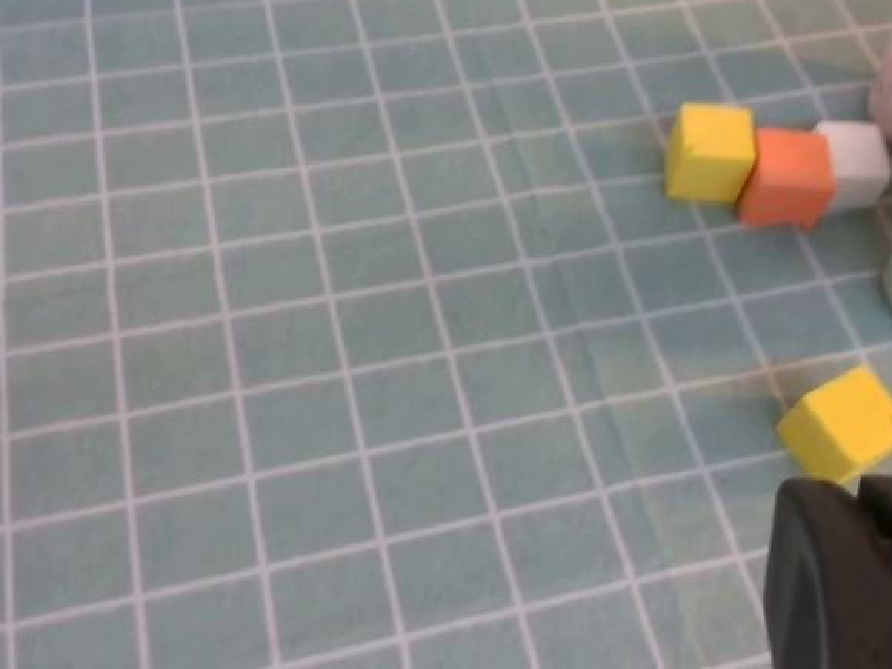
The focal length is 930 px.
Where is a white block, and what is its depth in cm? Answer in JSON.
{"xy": [858, 154], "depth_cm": 47.4}
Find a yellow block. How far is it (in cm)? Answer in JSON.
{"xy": [846, 423], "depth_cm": 38.9}
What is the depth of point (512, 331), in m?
0.440
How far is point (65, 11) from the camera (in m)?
0.522
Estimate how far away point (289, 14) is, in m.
0.534
